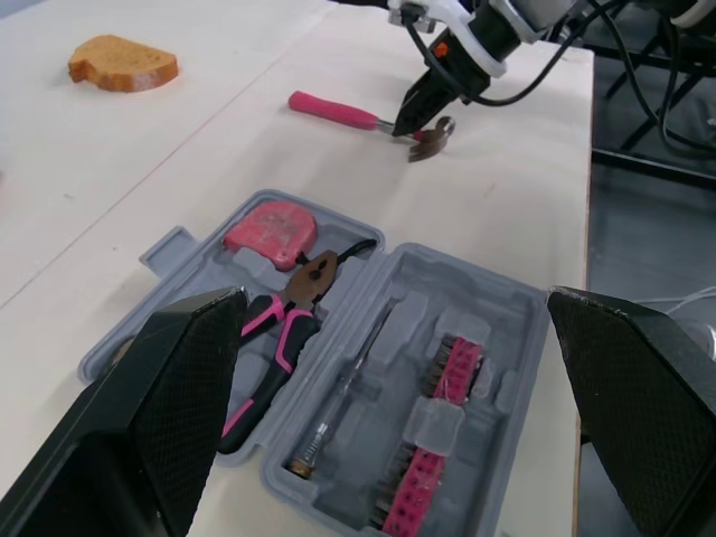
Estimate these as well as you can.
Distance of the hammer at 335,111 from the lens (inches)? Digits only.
18.7
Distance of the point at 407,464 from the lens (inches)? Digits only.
9.4
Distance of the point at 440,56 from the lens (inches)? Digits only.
15.0
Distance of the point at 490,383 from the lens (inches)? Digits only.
10.7
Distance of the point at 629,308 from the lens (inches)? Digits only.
3.1
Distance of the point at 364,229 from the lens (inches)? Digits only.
13.8
